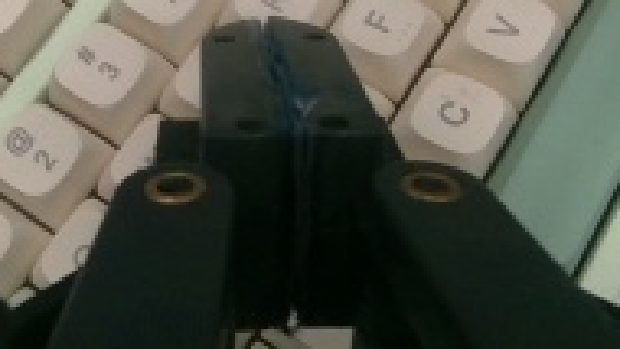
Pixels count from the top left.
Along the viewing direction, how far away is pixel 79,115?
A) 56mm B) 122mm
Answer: B
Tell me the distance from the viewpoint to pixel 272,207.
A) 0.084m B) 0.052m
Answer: A
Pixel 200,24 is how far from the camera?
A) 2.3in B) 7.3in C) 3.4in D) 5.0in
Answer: D
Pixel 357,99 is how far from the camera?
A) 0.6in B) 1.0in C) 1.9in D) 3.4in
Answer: D
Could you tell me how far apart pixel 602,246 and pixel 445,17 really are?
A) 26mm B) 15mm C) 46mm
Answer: C
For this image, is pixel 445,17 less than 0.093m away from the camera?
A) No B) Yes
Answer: A
